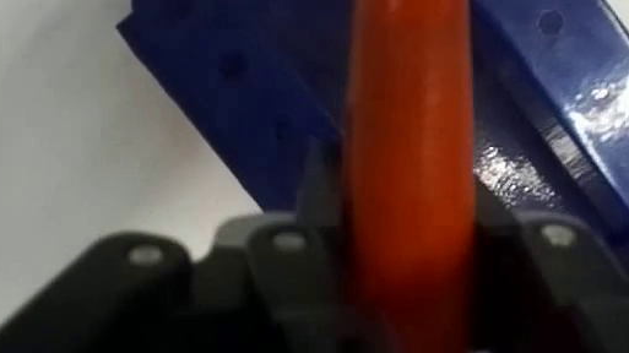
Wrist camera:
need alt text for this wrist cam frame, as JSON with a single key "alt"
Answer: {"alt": "Blurry close-up of an orange-red rod-like object at a black gripper, with shiny blue parts and a white surface behind"}
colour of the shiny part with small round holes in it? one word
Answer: blue
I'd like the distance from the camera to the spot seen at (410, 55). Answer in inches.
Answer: Approximately 5.6in.
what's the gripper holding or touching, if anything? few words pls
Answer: a long orange-red rod or handle
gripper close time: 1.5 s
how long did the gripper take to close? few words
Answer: 1.5 s
